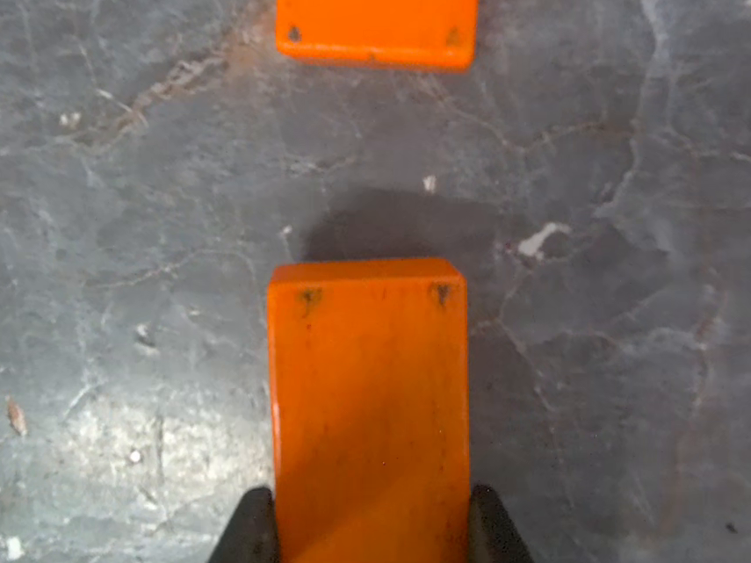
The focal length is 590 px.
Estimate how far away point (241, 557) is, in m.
0.078
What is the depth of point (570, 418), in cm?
10.2
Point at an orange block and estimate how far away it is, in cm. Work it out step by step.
Pixel: (364, 321)
Endpoints: (274, 504), (468, 500)
Size in the image = sqrt((468 - 274)^2 + (504 - 500)^2) = 194 px
Actual size ≈ 2.8 cm
Depth = focal length * actual size / size in the image = 590 * 2.8 / 194 = 8.5 cm
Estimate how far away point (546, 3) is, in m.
0.098
